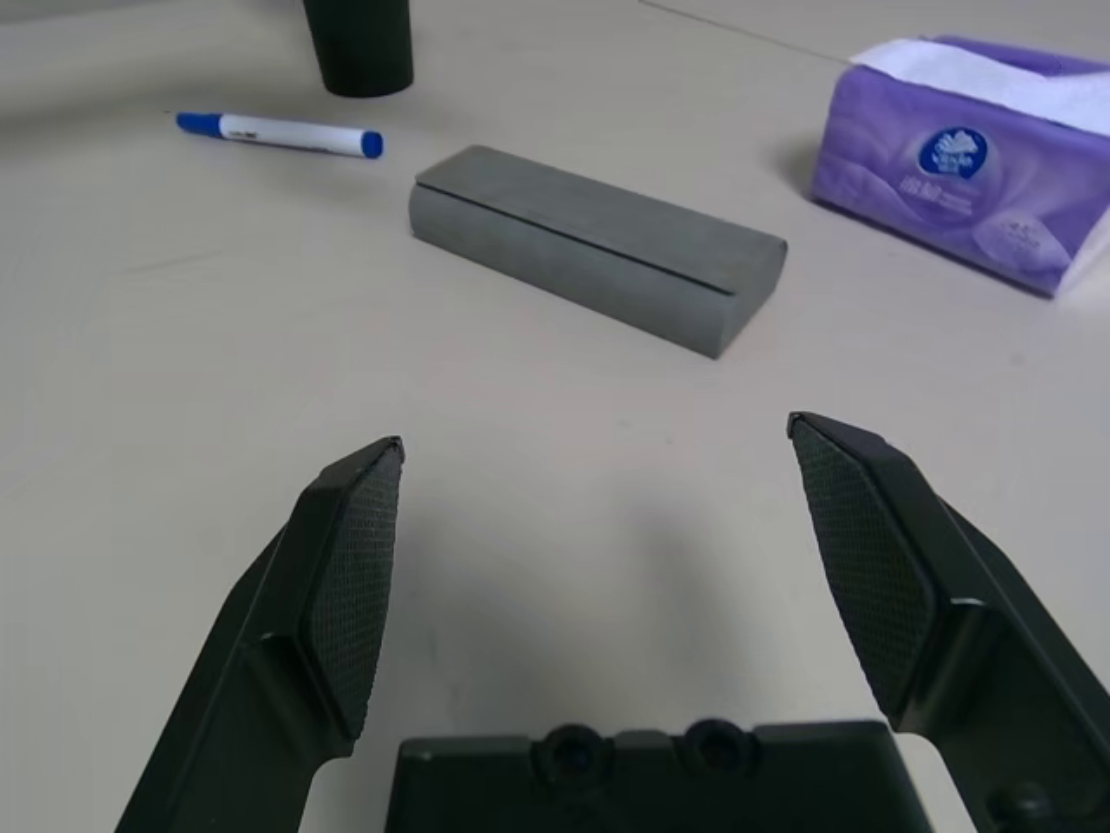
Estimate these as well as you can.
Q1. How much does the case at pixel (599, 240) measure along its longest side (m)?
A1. 0.162 meters

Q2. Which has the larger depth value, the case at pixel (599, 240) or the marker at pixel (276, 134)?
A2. The marker

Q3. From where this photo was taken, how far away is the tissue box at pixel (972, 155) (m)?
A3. 0.280 meters

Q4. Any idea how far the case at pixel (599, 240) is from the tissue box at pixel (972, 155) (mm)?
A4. 161 millimeters

